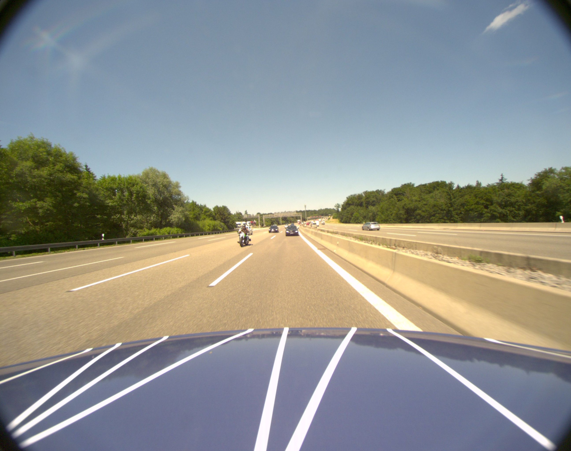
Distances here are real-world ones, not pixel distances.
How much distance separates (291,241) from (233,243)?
534 centimetres

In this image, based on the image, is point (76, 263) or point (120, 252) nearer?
point (76, 263)

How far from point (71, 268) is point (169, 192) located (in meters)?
40.3

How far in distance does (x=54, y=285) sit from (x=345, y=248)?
33.0 ft

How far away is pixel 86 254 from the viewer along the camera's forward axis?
15.1 meters

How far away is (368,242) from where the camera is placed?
1042 centimetres

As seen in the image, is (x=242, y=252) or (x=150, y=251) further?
(x=150, y=251)

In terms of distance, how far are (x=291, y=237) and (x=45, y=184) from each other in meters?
25.6

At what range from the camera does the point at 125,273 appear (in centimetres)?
757

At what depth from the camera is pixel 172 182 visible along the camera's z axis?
152ft

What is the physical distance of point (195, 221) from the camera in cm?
4991

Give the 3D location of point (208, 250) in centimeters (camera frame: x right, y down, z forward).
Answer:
(-559, 159, 1430)

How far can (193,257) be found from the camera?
36.5ft

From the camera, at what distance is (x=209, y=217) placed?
75.5 metres

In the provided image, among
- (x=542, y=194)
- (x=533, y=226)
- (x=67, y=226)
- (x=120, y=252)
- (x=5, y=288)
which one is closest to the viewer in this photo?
(x=5, y=288)

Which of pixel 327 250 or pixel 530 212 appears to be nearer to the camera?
pixel 327 250

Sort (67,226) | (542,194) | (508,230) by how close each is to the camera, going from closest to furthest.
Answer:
(508,230)
(67,226)
(542,194)

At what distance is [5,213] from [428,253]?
118 ft

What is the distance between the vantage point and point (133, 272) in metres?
7.67

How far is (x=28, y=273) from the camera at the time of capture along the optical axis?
835 centimetres

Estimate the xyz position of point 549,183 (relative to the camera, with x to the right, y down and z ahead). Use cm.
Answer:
(7720, -1286, 5894)

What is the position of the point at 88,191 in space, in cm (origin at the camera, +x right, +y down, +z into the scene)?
(-2228, -404, 2250)

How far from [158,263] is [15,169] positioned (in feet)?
72.1
